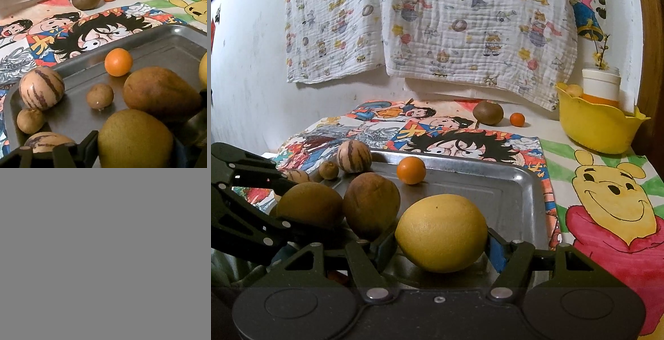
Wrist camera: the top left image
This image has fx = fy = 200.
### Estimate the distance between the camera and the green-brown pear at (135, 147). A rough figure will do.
119 millimetres.

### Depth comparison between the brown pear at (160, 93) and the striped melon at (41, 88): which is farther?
The striped melon.

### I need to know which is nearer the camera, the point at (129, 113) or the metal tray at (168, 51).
The point at (129, 113).

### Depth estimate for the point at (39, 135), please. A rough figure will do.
149 millimetres.

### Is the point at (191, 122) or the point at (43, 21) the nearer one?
The point at (191, 122).

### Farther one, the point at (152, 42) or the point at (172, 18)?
The point at (172, 18).

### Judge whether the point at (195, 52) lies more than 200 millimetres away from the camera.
Yes.

